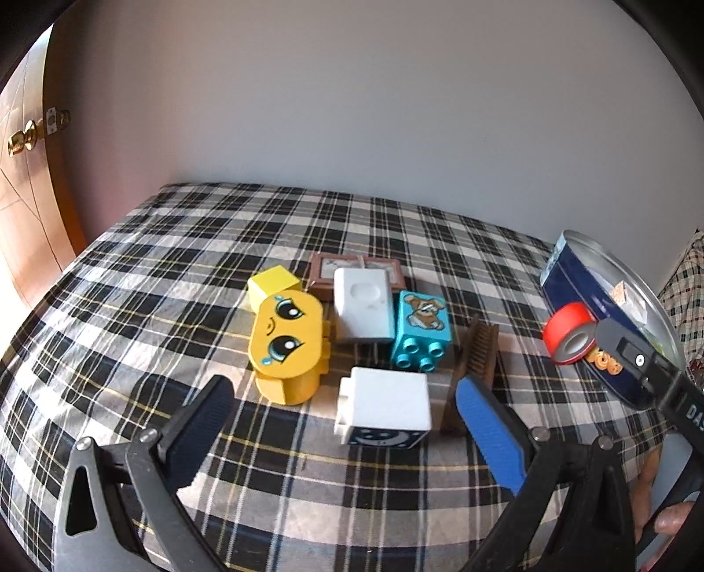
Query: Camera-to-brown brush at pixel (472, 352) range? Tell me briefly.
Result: Maybe 16.8 centimetres.
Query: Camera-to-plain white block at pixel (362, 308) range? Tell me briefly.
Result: Maybe 16.8 centimetres.
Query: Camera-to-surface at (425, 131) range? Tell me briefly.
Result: Maybe 31.2 centimetres.
